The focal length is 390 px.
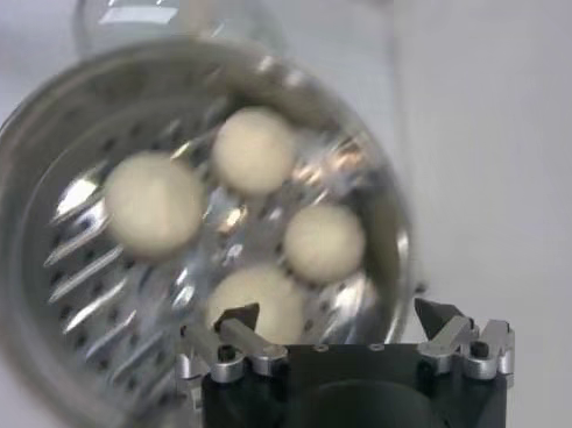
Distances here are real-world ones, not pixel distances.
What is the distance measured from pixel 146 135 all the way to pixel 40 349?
0.181 meters

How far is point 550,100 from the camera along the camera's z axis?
1.353ft

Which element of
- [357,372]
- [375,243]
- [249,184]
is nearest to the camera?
[357,372]

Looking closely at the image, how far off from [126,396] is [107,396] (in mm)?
12

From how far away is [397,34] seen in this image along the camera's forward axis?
0.717 meters

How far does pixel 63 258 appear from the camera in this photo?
0.290m

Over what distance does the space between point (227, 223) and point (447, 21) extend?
0.505m

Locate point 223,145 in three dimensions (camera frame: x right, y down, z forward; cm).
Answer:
(-4.8, -5.3, 30.7)

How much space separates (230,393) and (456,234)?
1.549 feet

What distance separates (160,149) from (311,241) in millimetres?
154

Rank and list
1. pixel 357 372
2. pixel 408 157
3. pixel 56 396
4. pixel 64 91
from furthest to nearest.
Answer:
pixel 408 157 > pixel 64 91 > pixel 56 396 > pixel 357 372

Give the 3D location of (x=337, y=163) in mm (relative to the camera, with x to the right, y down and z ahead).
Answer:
(50, -48, 365)

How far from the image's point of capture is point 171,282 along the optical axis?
0.310 m

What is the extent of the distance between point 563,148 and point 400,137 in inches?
11.41

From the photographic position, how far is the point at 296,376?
0.145 meters

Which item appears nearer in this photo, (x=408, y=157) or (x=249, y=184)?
(x=249, y=184)

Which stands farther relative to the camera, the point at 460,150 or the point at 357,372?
the point at 460,150

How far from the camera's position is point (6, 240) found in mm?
263

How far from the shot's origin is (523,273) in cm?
42.1

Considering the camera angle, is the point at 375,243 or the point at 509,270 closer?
the point at 375,243

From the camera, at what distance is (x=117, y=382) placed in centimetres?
27.4

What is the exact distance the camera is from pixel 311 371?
0.485 ft

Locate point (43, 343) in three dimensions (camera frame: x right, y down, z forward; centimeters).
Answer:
(-15.7, 8.5, 26.3)
